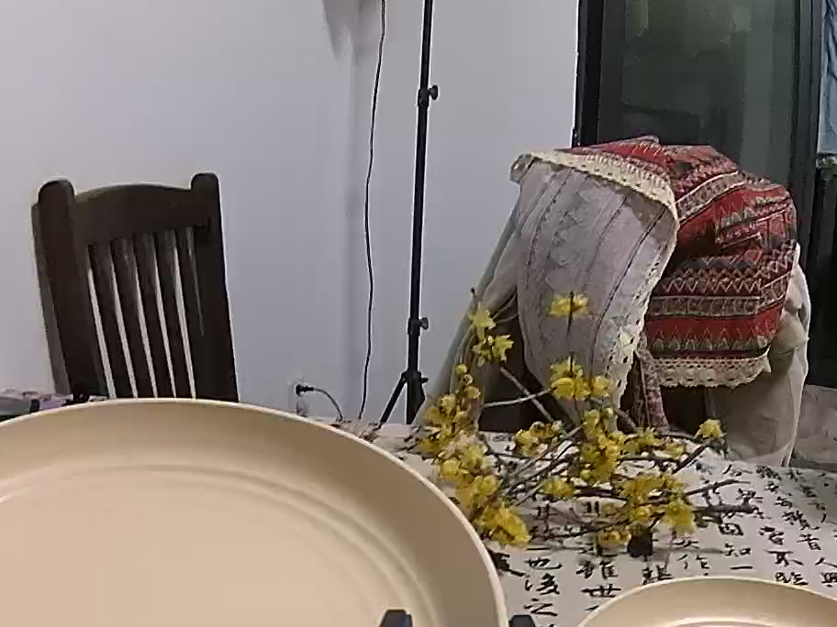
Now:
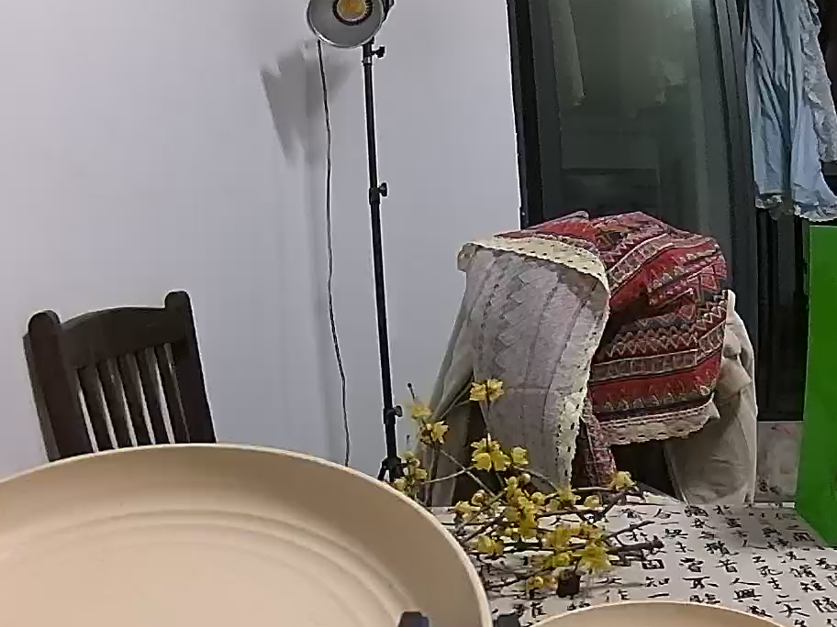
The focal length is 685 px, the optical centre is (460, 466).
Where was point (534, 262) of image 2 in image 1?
[597, 181]
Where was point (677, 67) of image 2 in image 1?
[745, 13]
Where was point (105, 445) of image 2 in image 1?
[111, 337]
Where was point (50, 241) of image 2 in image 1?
[72, 106]
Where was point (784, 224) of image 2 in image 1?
[831, 186]
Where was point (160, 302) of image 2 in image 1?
[185, 184]
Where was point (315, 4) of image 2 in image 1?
out of view
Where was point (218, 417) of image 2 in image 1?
[236, 315]
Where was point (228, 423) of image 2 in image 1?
[245, 319]
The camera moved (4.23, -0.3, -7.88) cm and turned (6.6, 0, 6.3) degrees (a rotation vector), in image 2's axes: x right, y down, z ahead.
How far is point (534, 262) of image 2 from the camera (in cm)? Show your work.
Same point in image 1: (597, 181)
Lens distortion: too large to triangulate
Estimated depth ≈ 105.3 cm
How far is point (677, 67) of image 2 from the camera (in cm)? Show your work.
Same point in image 1: (745, 13)
Lens distortion: too large to triangulate
Estimated depth ≈ 174.7 cm
